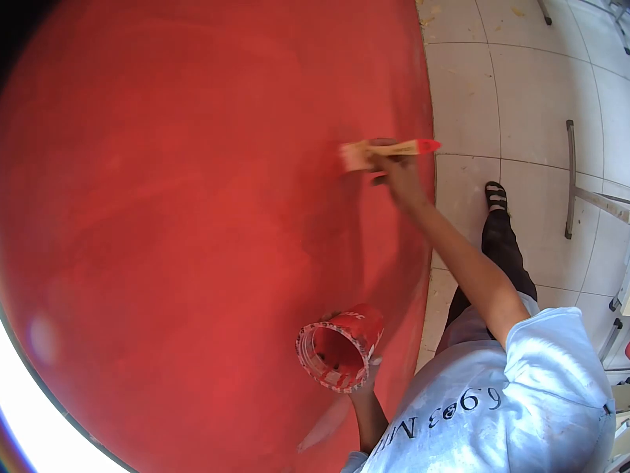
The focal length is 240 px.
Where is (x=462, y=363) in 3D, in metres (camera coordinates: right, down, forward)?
(0.206, 0.181, 0.264)

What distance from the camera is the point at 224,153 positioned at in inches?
9.59

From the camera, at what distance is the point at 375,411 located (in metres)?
0.307

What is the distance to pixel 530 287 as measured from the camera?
1.274 feet

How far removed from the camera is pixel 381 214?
551 mm

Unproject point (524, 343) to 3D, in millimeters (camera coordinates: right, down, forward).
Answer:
(221, 114, 167)

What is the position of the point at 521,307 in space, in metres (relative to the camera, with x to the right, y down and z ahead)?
(0.287, 0.098, 0.237)

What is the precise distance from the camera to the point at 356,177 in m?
0.439

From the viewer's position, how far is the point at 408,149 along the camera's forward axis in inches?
13.14

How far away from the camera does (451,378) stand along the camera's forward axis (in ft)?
0.816

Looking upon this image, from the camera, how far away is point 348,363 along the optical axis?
282mm

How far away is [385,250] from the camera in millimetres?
600
